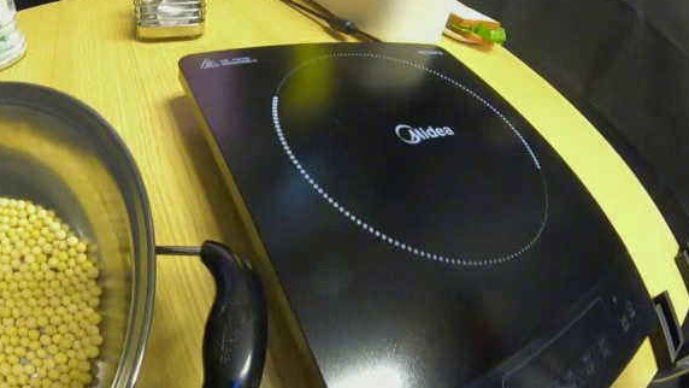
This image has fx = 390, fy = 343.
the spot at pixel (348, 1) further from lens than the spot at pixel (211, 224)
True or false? True.
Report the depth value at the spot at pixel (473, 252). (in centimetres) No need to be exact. Around 20 centimeters.
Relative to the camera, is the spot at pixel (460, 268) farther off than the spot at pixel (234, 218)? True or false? False.
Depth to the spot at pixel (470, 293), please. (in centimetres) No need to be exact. Around 18 centimeters.
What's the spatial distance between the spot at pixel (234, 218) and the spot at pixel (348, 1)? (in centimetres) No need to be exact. Around 35 centimeters.
